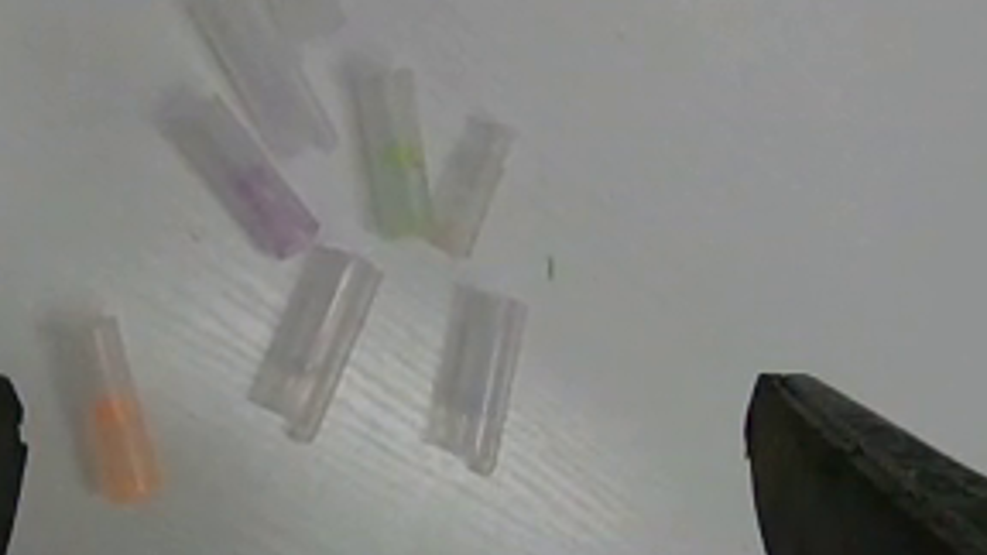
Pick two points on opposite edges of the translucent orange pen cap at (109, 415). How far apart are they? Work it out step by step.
Actual span ~ 3.7 cm
Endpoints: (86, 340), (135, 500)
Span in pixels = sqrt((135 - 86)**2 + (500 - 340)**2) = 167 px
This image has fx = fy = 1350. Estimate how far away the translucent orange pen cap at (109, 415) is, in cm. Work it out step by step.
Depth = focal length * actual span / span in pixels = 1350 * 3.7 / 167 = 29.9 cm
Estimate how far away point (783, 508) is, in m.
0.139
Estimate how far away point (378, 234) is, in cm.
31.3
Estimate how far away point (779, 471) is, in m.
0.141
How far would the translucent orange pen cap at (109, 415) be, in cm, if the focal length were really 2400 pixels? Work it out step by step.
Depth = focal length * actual span / span in pixels = 2400 * 3.7 / 167 = 53.2 cm
